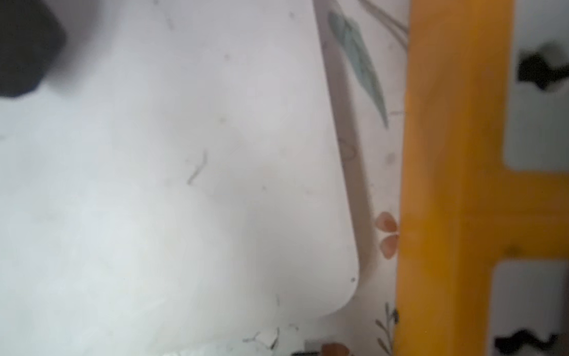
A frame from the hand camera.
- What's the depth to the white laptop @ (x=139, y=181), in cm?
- I'd say 7.8 centimetres.
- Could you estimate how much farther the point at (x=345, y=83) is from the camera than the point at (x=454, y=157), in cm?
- 2.7 centimetres.
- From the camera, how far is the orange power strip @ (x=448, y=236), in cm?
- 6.4 centimetres, roughly.
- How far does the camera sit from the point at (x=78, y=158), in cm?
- Looks like 7.7 centimetres.
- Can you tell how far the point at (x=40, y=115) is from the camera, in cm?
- 7.7 centimetres, roughly.
